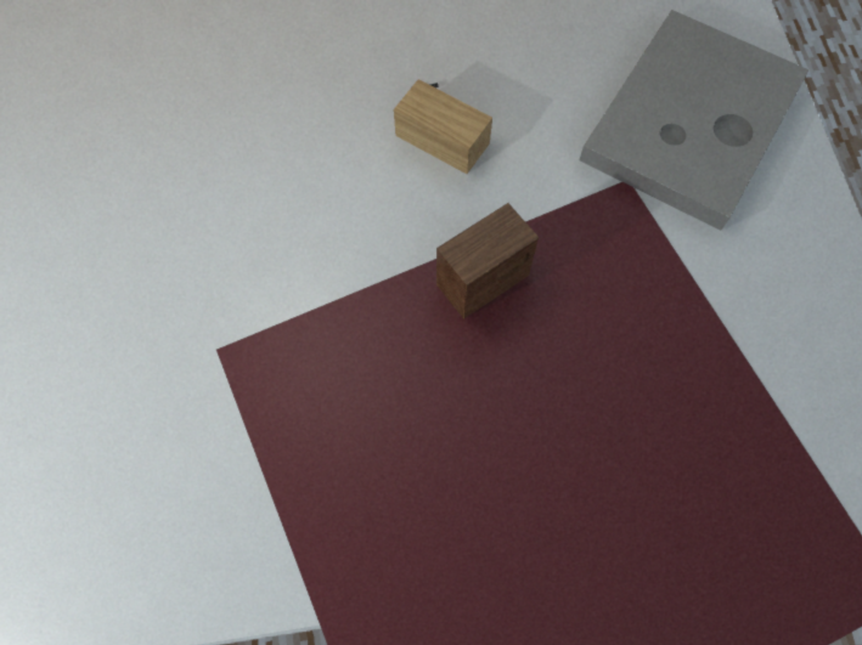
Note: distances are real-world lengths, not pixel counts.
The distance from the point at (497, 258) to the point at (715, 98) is 286 mm.
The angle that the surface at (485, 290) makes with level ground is 90°.
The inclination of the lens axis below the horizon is 68°.
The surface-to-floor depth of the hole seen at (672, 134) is 7 mm.
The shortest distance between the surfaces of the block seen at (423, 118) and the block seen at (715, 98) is 84 mm.
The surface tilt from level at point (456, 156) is 90°.
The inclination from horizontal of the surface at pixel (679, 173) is 0°.
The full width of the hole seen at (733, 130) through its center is 36 mm.
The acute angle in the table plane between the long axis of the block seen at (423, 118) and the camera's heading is 56°.
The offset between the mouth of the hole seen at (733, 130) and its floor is 10 mm.
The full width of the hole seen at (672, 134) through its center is 24 mm.
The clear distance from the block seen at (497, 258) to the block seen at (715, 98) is 114 mm.
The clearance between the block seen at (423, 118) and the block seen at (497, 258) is 77 mm.
